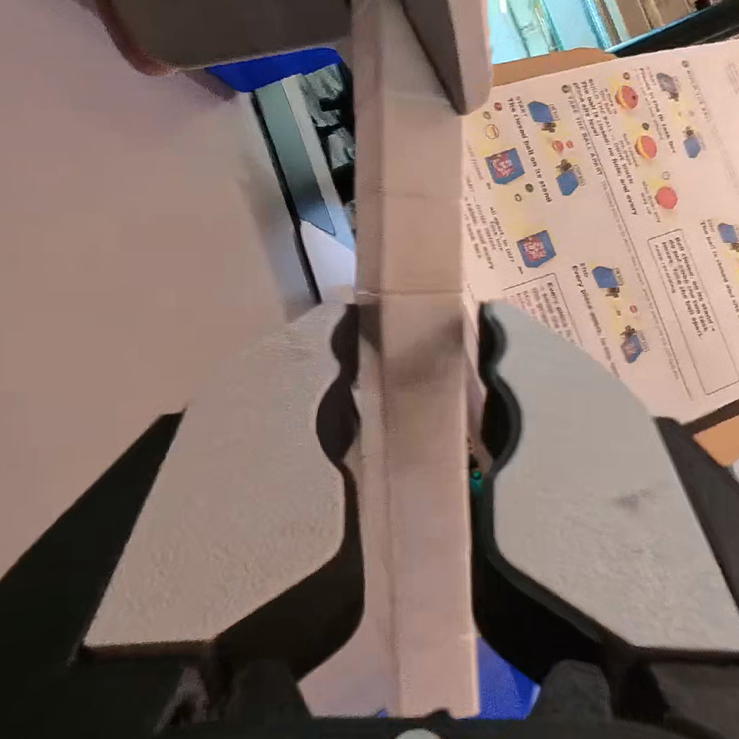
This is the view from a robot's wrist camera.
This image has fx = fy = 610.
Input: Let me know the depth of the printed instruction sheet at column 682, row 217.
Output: 45.4cm
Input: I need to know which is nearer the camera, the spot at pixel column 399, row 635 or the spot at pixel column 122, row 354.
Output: The spot at pixel column 399, row 635
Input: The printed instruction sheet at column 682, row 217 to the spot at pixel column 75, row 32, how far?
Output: 41.9cm
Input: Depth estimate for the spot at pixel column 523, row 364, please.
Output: 10.4cm
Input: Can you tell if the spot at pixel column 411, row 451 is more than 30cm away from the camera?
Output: No
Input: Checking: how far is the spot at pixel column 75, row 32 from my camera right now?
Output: 28.7cm
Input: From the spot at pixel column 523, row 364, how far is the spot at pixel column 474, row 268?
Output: 31.5cm
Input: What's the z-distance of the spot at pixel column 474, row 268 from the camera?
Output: 40.7cm
